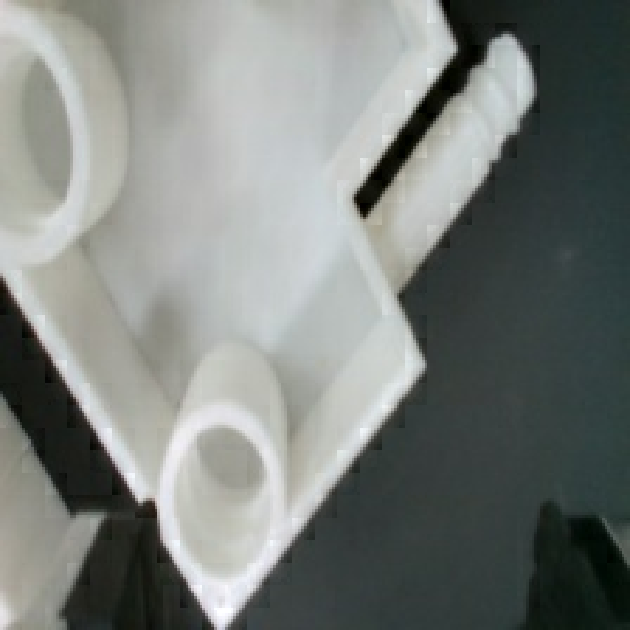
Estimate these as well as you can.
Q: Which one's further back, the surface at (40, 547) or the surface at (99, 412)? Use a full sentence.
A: Of the surface at (40, 547) and the surface at (99, 412), the one sitting further away is the surface at (40, 547).
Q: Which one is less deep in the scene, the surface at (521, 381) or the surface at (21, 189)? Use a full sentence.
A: The nearer to the camera, of the surface at (521, 381) and the surface at (21, 189), is the surface at (21, 189).
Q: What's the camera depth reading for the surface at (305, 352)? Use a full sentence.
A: The z-distance from the camera to the surface at (305, 352) is 14.0 cm.
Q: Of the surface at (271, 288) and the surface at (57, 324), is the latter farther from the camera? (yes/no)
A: No
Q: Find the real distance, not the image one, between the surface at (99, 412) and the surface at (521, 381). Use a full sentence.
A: As the crow flies, the surface at (99, 412) to the surface at (521, 381) is 12.6 cm.
